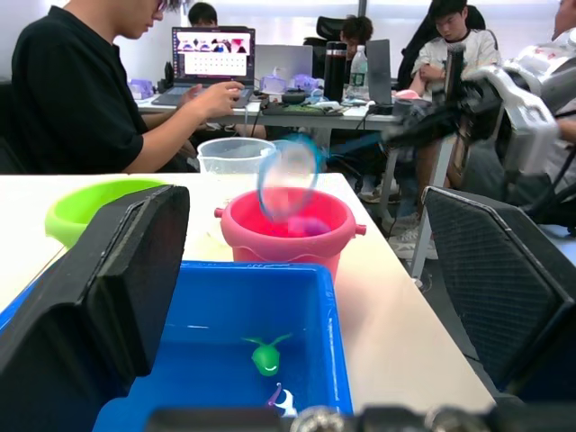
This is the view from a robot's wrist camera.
depth of the open laptop at (x=214, y=56) ... 144.6 centimeters.
est. distance the spot at (x=444, y=120) to the spot at (x=443, y=90) ... 2.9 centimeters.
